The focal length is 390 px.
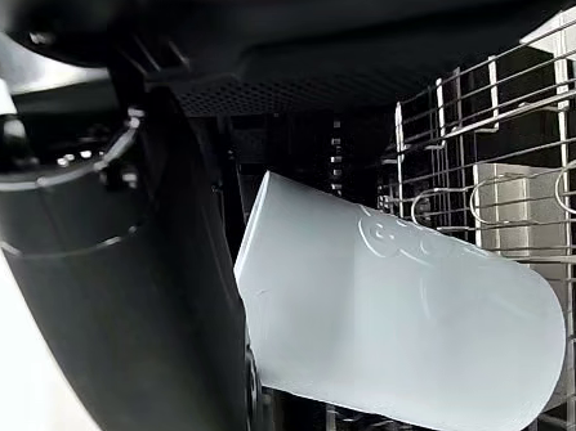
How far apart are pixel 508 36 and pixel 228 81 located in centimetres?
4.6

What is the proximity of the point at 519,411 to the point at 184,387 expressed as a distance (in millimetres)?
132

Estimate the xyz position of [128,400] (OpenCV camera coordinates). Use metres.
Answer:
(-0.028, 0.033, 0.065)

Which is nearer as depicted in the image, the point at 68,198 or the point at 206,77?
the point at 68,198

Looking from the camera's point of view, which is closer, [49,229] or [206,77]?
[49,229]

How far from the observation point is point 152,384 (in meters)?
0.063

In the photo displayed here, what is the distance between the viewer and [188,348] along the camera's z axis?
2.53 inches

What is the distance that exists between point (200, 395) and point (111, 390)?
16 millimetres

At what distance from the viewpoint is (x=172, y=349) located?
6.2 cm

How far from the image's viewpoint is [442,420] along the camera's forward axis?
0.451ft

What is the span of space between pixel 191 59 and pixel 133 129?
0.052ft

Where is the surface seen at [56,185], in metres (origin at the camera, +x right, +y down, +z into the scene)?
(-0.027, -0.003, 0.045)

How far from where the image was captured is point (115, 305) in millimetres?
54

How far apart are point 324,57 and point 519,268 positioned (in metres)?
0.137

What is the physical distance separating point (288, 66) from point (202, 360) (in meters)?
0.053

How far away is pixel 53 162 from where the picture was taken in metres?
0.048

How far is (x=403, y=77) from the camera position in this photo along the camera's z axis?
3.11 inches

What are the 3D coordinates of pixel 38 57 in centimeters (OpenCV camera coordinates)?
(-3.3, -2.1, 5.1)

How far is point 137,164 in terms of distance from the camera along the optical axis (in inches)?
2.05

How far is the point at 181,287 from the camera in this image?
0.195 feet
